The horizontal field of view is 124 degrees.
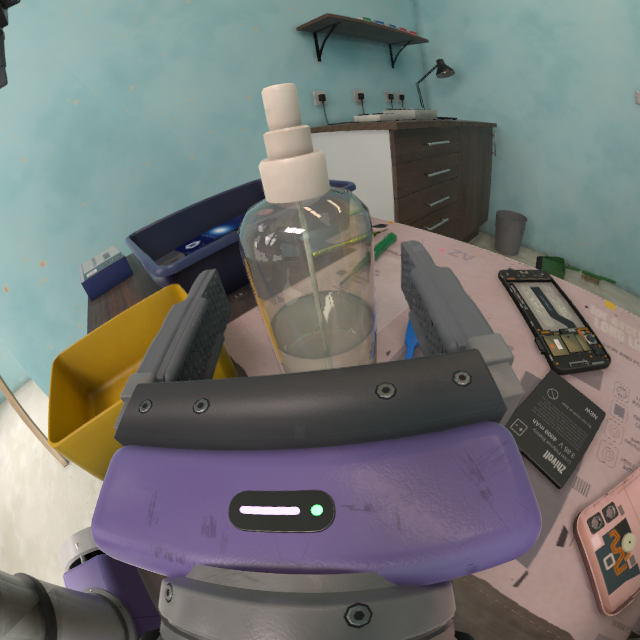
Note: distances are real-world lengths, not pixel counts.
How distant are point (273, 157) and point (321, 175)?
0.074ft

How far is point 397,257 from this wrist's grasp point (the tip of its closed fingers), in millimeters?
231

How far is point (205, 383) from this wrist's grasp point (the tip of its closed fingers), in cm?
9.3

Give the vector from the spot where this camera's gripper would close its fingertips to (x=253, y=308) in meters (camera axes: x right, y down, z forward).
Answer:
(-0.066, 0.010, 0.157)

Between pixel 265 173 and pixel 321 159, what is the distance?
0.025 m

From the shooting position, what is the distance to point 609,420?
0.134 meters

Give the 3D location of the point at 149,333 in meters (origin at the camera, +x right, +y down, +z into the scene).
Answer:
(-0.168, 0.013, 0.257)

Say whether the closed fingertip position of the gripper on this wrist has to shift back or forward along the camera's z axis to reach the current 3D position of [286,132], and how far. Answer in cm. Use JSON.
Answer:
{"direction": "back", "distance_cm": 4.8}

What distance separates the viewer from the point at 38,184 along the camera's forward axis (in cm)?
64.8

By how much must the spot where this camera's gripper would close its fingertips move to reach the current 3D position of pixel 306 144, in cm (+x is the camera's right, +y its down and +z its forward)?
(-0.1, -5.2, -4.1)

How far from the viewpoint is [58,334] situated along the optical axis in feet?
2.999

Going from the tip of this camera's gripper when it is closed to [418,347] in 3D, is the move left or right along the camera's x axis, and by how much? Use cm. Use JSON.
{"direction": "right", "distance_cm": 8.5}

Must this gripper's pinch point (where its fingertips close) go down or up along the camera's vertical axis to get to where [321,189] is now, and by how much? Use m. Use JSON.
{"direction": "up", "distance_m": 0.035}

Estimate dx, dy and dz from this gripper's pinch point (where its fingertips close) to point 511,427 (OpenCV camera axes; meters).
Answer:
(0.130, 0.093, 0.004)

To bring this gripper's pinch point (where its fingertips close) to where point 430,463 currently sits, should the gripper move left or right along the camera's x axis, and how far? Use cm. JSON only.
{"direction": "right", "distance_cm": 2.5}

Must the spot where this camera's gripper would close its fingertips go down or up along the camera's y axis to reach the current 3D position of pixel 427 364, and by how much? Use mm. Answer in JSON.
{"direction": "down", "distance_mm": 33}

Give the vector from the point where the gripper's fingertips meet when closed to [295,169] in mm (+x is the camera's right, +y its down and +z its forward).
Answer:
(-5, -39, -41)

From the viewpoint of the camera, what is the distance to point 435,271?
0.112 m

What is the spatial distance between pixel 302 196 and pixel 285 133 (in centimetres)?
2.9

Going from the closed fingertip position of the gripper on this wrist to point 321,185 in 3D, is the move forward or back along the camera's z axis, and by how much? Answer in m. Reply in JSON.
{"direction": "back", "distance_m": 0.032}
